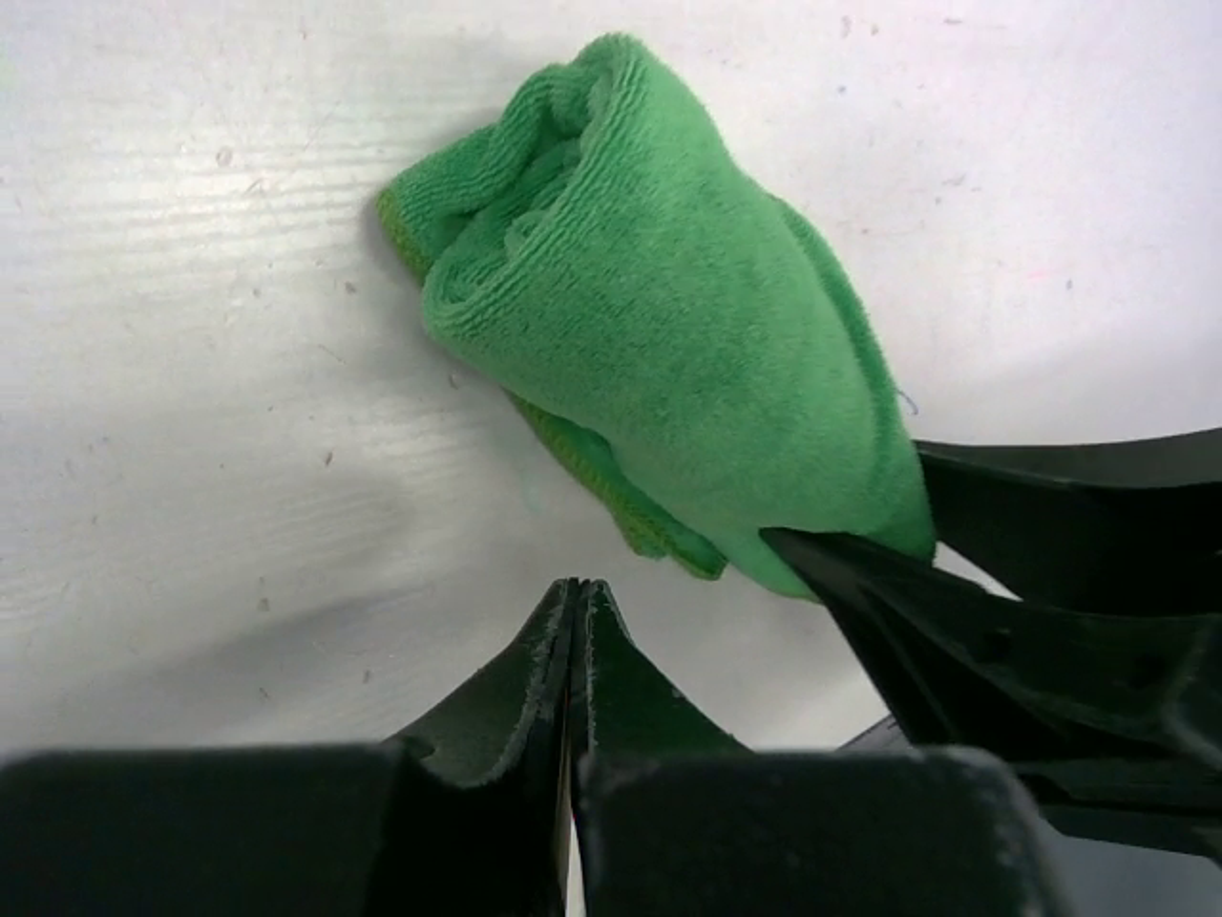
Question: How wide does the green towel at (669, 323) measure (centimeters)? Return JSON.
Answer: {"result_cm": 8.7}

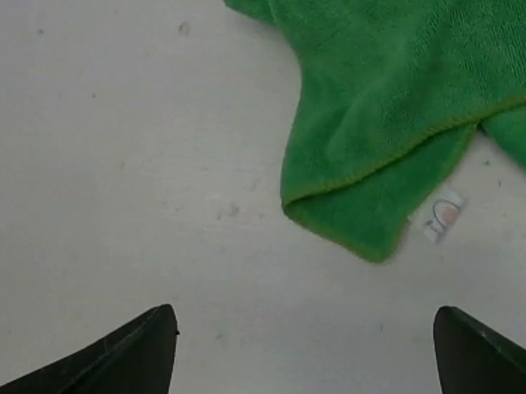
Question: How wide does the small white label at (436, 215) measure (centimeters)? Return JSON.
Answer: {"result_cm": 1.7}

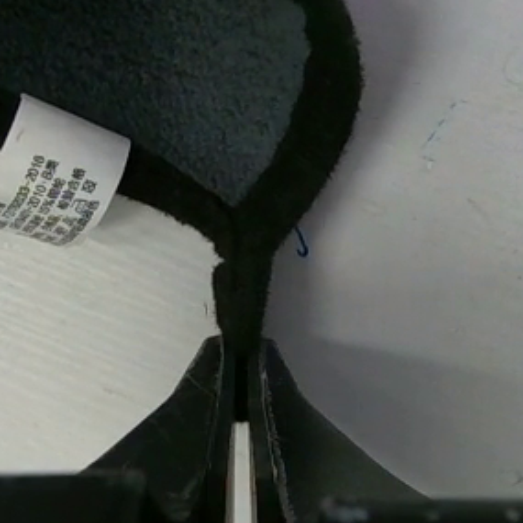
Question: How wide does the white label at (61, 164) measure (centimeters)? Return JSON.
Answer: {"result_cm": 2.0}

